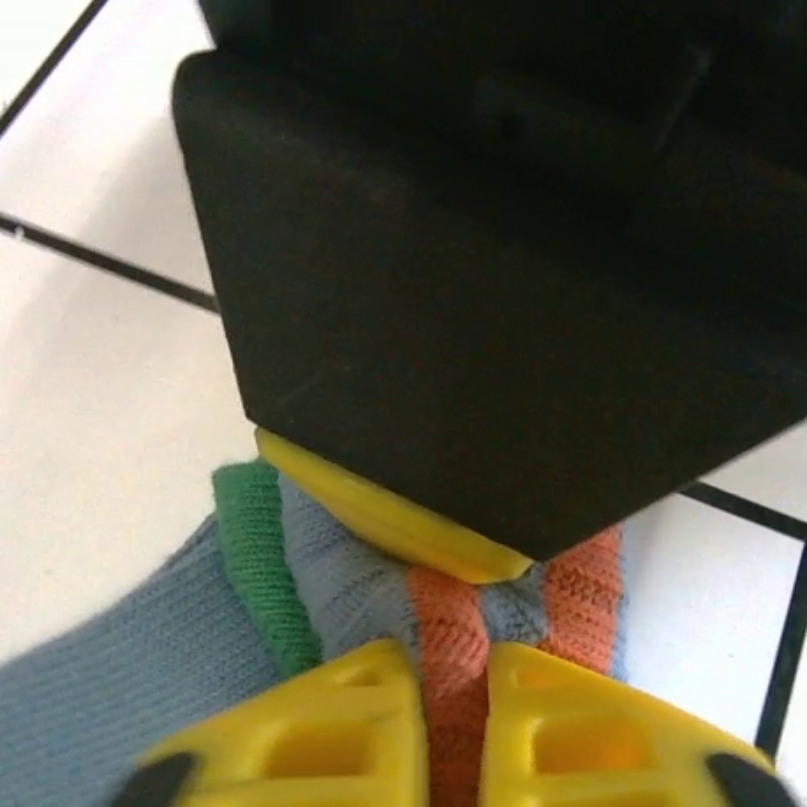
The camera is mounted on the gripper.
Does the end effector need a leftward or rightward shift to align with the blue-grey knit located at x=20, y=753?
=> Left
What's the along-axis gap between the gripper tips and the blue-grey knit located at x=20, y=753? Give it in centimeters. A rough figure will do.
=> 1 centimeter
